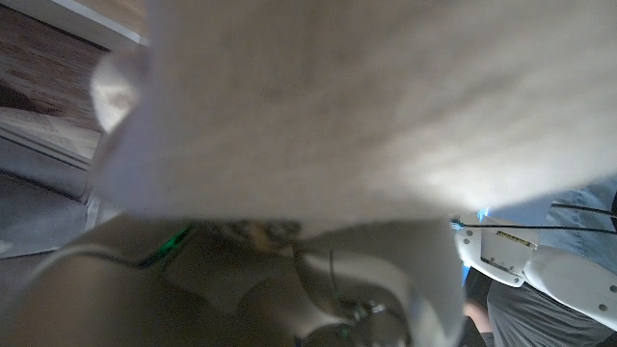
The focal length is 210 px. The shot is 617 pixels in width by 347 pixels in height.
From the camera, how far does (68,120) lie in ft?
1.222

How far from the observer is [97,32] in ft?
1.292

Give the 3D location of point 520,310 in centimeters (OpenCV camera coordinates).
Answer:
(95.9, 54.3, 95.1)

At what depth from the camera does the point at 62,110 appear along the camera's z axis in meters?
0.367

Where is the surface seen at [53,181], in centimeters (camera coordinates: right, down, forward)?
(-43.6, 0.5, 37.2)

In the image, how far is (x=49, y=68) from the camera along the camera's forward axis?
357mm

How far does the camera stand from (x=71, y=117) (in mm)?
375

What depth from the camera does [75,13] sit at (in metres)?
0.375

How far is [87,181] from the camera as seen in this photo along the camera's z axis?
1.283 ft

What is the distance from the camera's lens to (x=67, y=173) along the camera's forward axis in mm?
377

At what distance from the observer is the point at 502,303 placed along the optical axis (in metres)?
1.012

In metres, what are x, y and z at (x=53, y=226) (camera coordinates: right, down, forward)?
(-0.441, 0.078, 0.376)
